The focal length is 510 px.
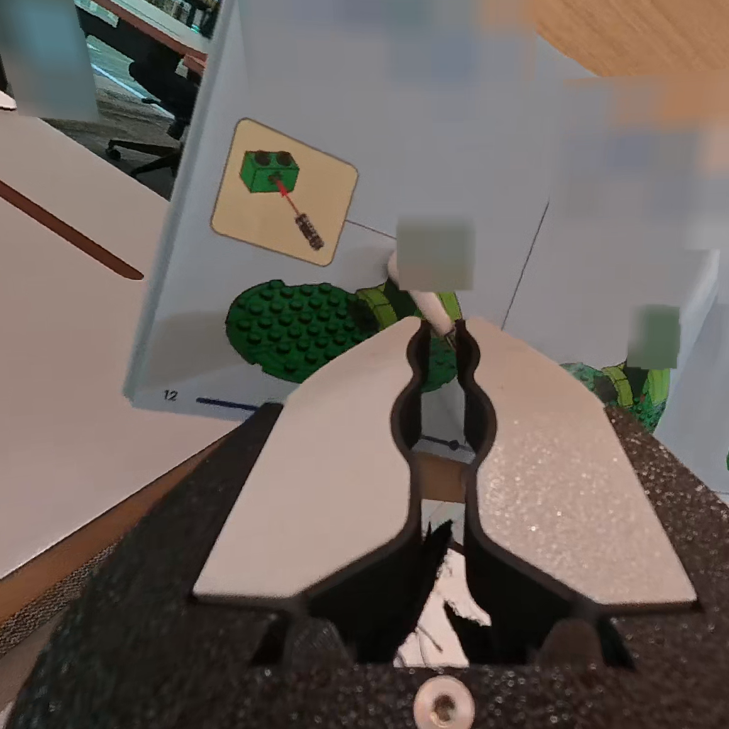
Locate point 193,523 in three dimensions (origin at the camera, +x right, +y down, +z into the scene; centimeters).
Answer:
(-2.3, 2.3, 7.7)

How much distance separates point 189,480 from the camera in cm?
8.4

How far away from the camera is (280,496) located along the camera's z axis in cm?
7.9

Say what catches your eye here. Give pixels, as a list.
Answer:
- open instruction booklet (357,121)

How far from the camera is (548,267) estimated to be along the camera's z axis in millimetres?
153

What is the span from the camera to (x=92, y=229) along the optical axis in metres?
0.456

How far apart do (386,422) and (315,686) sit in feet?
0.150

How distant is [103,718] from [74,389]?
0.269 meters

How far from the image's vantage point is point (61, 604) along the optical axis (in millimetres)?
251

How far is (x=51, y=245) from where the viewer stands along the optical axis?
0.408m

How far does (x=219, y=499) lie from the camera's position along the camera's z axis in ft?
0.263

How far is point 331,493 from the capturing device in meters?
0.079

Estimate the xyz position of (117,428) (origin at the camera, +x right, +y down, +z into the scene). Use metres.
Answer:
(-0.122, 0.033, 0.284)
